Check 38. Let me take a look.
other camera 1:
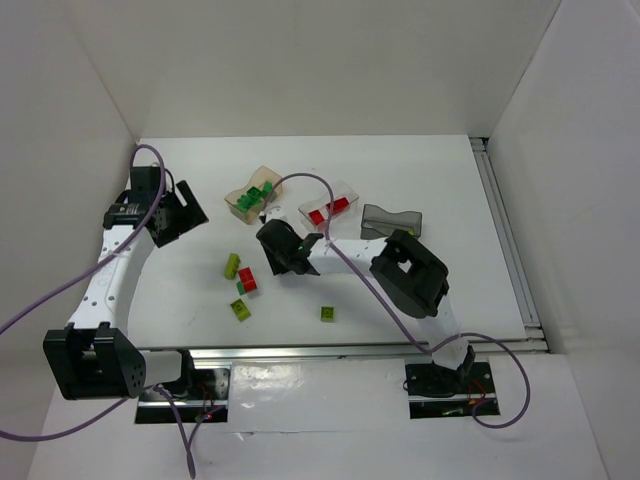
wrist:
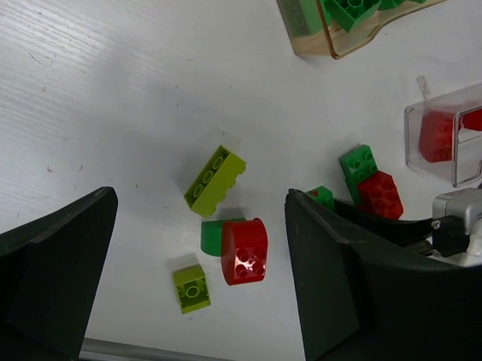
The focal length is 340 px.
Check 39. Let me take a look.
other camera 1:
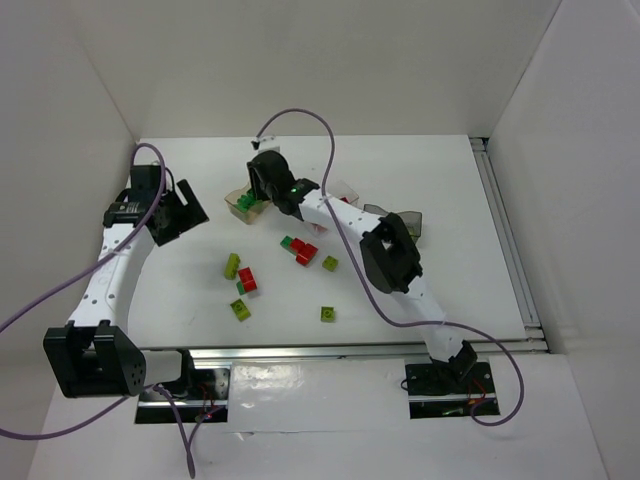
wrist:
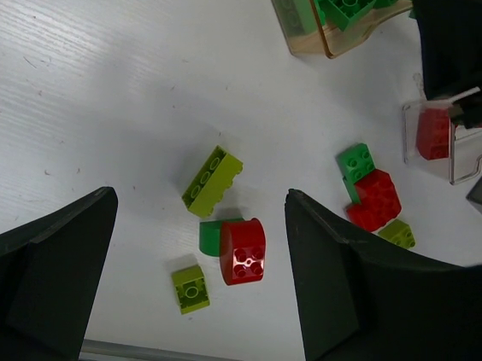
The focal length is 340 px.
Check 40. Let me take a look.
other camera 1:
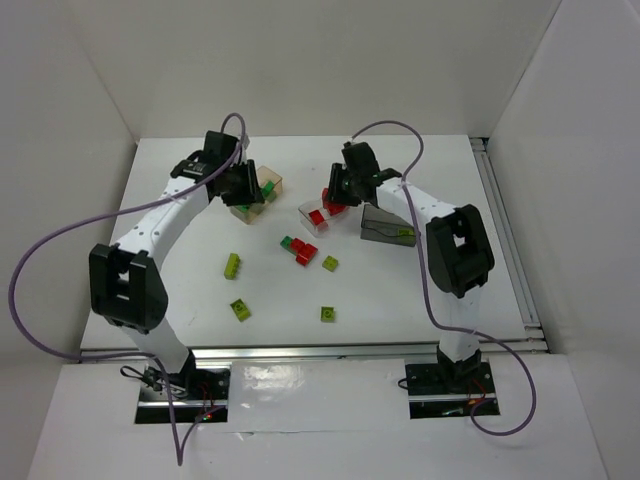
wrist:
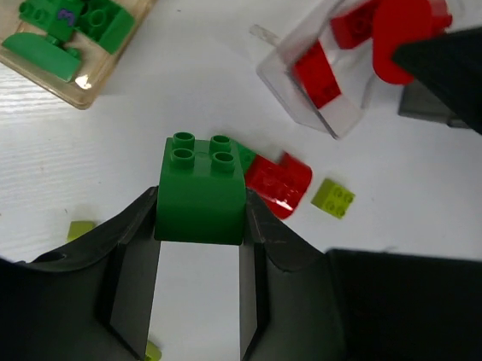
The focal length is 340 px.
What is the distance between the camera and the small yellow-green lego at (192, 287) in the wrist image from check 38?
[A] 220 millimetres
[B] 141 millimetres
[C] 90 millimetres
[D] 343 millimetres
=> [D] 343 millimetres
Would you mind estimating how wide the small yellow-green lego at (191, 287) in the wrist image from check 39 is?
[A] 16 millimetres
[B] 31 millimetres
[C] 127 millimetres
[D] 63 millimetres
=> [B] 31 millimetres
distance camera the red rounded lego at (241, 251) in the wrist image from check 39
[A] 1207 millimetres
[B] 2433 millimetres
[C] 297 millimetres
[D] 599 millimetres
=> [C] 297 millimetres
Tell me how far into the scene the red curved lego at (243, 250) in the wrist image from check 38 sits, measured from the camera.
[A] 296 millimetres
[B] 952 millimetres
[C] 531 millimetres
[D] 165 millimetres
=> [A] 296 millimetres
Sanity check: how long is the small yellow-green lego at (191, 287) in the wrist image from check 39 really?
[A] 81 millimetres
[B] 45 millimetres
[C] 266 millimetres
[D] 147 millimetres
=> [B] 45 millimetres
